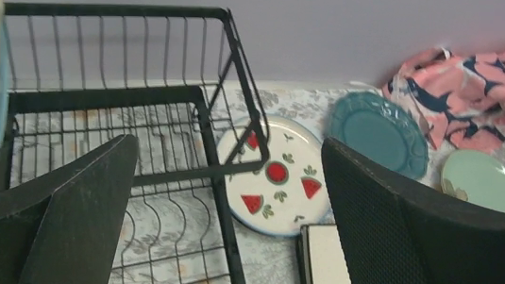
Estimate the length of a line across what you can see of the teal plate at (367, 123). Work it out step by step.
Actual span ≈ 19.5 cm
Edges: (335, 106), (427, 155)
Apparent span = √((427 - 335)² + (155 - 106)²) = 104 px
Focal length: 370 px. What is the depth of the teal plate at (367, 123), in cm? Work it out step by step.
Depth = focal length · actual span / apparent span = 370 · 19.5 / 104 = 69.4 cm
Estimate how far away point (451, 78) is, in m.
0.723
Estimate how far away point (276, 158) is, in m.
0.617
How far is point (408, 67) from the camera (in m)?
0.768
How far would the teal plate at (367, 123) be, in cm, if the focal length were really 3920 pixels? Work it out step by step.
Depth = focal length · actual span / apparent span = 3920 · 19.5 / 104 = 735.0 cm
